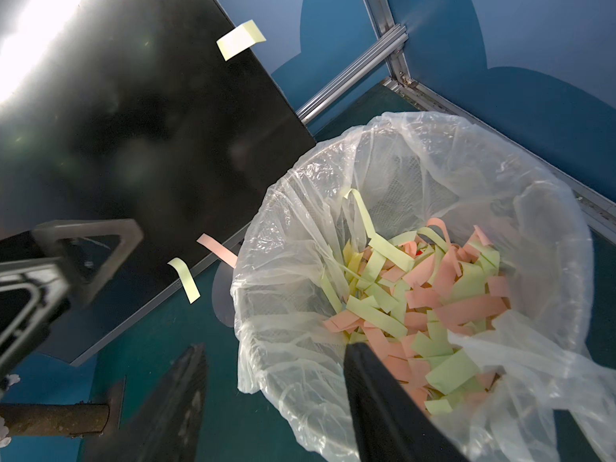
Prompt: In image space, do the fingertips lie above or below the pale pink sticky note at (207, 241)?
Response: below

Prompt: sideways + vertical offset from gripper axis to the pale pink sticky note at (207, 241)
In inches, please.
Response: left: 3.9, down: 5.2

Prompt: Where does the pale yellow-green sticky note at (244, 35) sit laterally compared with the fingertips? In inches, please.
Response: left: 1.1

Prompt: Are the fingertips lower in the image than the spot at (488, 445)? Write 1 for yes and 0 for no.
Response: 0

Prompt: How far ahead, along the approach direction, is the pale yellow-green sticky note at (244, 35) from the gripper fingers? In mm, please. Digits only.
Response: 250

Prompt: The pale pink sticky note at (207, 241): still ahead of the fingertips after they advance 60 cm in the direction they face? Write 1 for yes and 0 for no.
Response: 0

